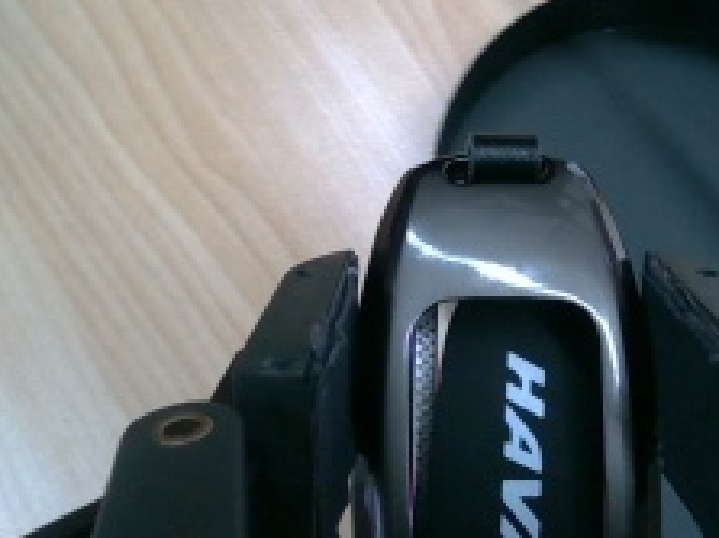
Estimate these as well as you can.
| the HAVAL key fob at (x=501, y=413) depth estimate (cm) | 7.8 |
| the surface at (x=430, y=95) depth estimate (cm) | 26.3 |
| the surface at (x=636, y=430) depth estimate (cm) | 7.7 |
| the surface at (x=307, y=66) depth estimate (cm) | 27.4 |
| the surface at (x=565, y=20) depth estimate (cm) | 24.8 |
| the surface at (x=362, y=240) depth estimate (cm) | 25.1 |
